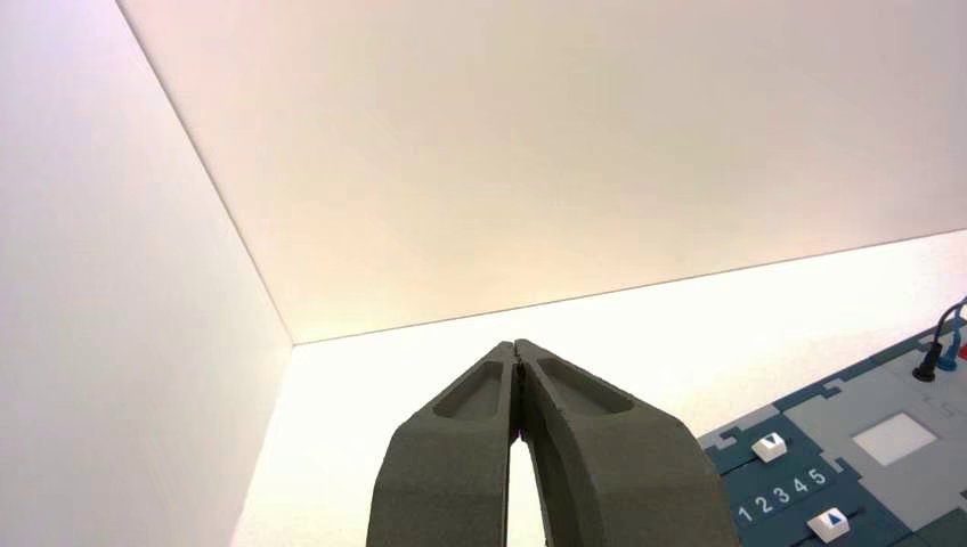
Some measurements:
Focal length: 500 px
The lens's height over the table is 17 inches.
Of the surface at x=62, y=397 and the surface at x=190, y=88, the surface at x=62, y=397 is lower.
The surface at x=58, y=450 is 8 inches above the table.
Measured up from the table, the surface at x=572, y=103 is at 10 inches.
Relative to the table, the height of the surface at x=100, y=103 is 14 inches.
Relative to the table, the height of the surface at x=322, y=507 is 0 inches.
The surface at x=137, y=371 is 7 inches above the table.
